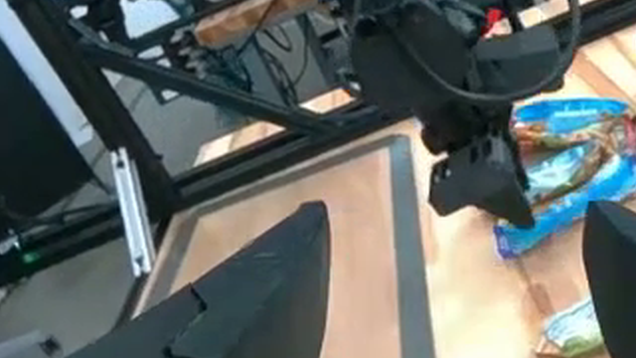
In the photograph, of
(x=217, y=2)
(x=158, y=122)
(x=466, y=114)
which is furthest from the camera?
(x=158, y=122)

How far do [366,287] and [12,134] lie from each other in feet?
10.157

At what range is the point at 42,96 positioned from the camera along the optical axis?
3243 millimetres

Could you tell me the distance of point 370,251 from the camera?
0.589m

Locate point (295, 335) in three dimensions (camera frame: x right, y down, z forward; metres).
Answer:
(-0.003, 0.020, 0.085)

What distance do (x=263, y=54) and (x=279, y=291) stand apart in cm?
181.0

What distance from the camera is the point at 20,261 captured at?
0.891 meters

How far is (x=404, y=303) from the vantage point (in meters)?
0.512

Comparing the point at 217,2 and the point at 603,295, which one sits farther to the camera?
the point at 217,2

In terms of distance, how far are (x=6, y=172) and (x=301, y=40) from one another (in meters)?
1.629

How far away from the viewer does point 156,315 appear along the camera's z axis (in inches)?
2.83

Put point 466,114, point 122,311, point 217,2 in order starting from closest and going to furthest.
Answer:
point 466,114
point 122,311
point 217,2

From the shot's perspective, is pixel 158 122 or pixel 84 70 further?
pixel 158 122

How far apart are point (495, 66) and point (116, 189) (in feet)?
1.802

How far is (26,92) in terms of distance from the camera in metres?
3.220

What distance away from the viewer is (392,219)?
614 millimetres

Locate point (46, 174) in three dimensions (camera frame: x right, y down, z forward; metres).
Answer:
(-1.294, -0.033, 3.361)

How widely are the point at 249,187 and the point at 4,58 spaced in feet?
9.018

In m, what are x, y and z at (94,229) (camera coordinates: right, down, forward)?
(-0.279, 0.062, 0.880)

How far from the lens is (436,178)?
0.408 meters

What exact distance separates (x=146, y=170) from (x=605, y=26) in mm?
578

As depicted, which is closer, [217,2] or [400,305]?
[400,305]

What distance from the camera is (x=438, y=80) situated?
0.379m
